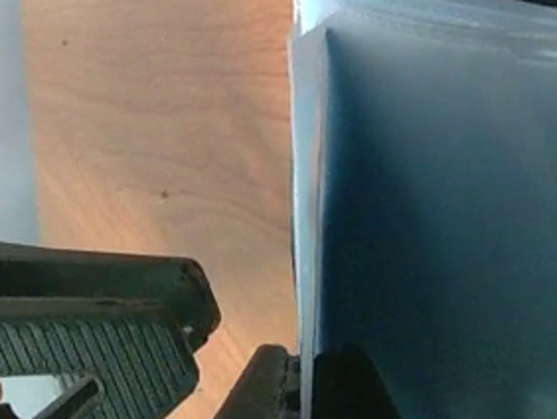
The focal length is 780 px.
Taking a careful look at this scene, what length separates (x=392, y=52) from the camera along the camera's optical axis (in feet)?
0.327

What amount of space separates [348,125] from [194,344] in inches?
2.59

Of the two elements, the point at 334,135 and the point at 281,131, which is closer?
the point at 334,135

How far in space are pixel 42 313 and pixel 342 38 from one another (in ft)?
0.204

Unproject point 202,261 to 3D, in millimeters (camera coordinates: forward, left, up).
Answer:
(213, 20, -14)

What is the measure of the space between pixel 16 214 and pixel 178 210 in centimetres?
44.3

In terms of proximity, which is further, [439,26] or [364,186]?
[364,186]

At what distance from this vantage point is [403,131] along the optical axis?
100 millimetres

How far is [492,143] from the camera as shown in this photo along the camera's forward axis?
0.085m

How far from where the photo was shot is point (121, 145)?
0.289 meters

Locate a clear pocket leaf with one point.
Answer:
(504,295)

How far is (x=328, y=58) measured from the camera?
0.113 meters

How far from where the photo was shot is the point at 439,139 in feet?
0.308

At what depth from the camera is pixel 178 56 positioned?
20.4cm

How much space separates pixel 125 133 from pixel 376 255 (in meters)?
0.184

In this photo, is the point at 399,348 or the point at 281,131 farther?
the point at 281,131

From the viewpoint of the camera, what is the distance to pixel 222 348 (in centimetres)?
20.8

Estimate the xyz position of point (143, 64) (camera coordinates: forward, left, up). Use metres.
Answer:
(0.240, 0.042, 0.046)
